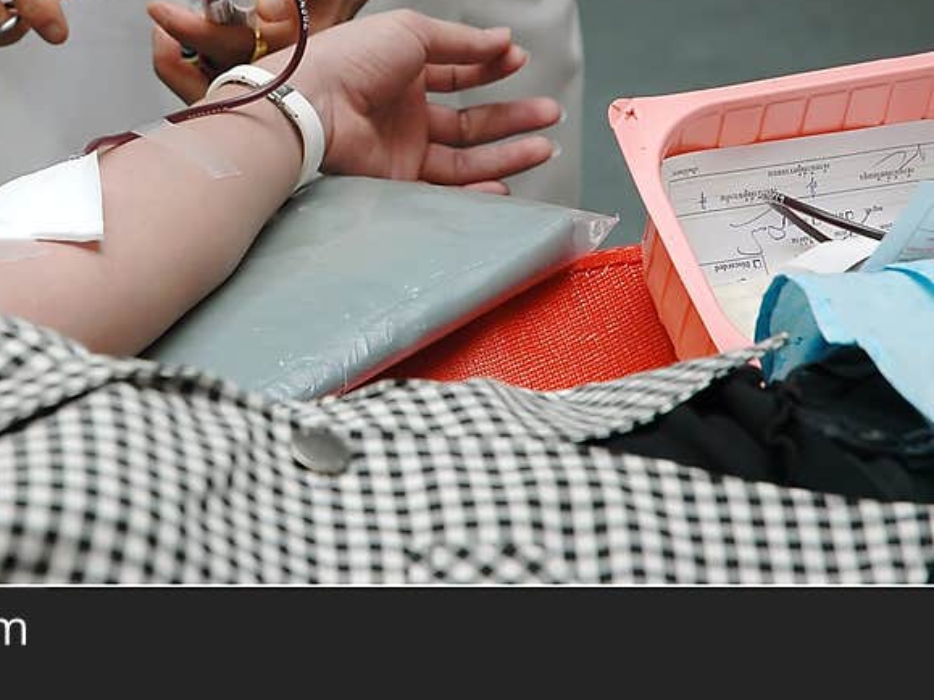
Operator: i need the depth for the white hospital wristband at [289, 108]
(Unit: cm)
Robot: Roughly 116.3 cm from the viewpoint.
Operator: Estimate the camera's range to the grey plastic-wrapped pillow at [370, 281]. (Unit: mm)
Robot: It's about 1080 mm away.
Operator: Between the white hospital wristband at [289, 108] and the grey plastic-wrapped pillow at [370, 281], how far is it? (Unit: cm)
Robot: Straight line: 12.2 cm.
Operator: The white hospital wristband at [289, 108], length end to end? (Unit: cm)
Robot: About 6.9 cm, I think.
